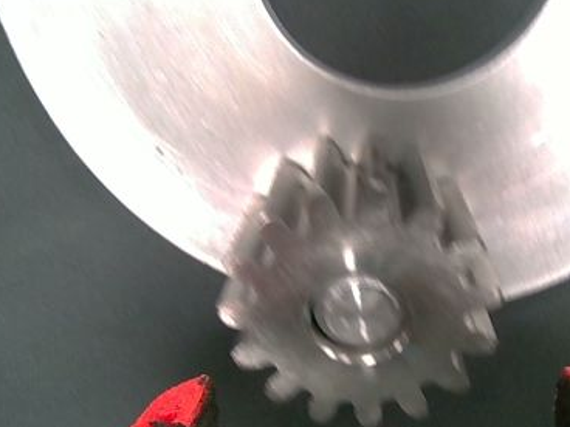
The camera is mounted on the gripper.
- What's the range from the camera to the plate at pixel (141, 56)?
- 10.8 centimetres
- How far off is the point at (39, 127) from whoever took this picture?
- 12.1 centimetres
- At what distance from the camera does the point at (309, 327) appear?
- 9.7 centimetres
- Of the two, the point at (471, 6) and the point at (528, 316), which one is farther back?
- The point at (528, 316)
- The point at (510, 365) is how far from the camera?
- 13.3 centimetres
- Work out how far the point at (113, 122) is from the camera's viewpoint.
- 11.4 centimetres
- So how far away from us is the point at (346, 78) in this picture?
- 10.8 centimetres
